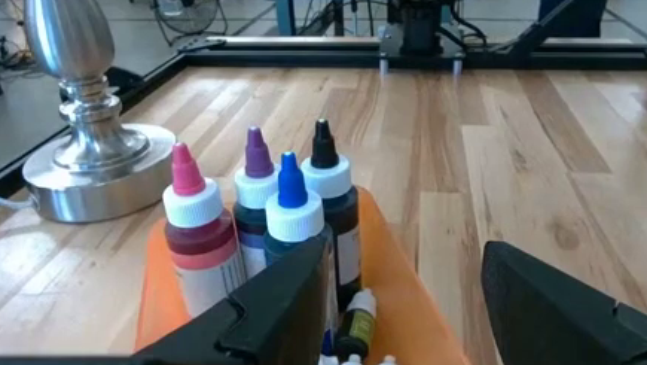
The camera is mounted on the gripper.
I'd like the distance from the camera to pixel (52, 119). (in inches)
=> 130.6
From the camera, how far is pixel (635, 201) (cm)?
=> 37.9
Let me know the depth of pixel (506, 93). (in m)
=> 0.617
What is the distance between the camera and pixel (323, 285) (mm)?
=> 91
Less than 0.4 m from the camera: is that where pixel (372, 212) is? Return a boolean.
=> True
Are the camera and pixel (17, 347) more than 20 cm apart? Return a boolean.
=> True
